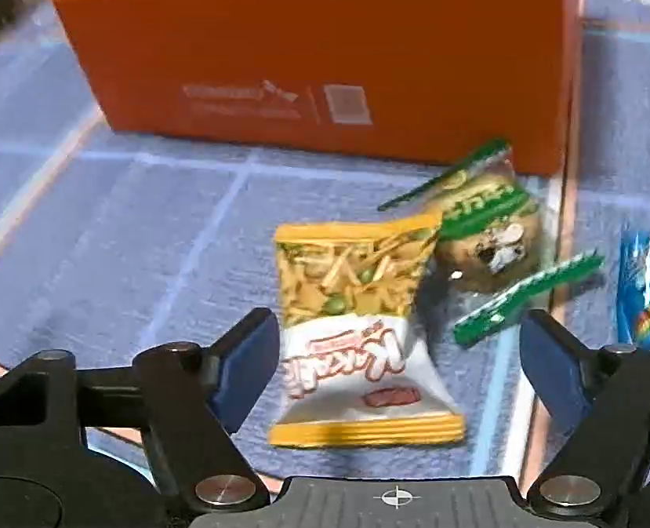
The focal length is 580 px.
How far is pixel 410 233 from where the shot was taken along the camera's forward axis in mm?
215

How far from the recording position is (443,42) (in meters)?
0.220

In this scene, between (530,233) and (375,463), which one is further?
(530,233)

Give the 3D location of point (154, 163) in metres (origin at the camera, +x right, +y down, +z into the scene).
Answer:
(-0.103, -0.057, 0.338)

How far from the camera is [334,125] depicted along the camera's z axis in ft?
0.925

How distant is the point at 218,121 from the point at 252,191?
0.161 feet

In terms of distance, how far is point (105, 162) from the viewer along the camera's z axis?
35.1 centimetres

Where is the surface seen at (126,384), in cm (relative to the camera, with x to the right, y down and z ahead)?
(-3.2, 2.0, 8.9)

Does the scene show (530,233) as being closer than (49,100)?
Yes

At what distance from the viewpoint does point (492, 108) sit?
9.37 inches

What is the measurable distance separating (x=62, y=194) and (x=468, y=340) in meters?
0.262

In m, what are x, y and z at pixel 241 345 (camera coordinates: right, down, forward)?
(-0.016, 0.015, 0.109)

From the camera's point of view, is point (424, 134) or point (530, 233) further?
point (424, 134)

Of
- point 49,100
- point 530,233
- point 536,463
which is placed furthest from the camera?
point 49,100

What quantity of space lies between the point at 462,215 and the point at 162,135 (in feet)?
0.680

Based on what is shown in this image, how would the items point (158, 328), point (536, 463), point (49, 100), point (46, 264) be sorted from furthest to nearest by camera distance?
point (49, 100), point (46, 264), point (158, 328), point (536, 463)

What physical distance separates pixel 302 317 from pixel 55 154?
0.862 ft

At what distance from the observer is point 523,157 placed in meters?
0.252

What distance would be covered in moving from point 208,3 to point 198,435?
230 millimetres

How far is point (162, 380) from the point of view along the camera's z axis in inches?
3.52

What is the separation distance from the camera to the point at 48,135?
1.296 feet

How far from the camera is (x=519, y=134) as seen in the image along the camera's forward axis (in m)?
0.243
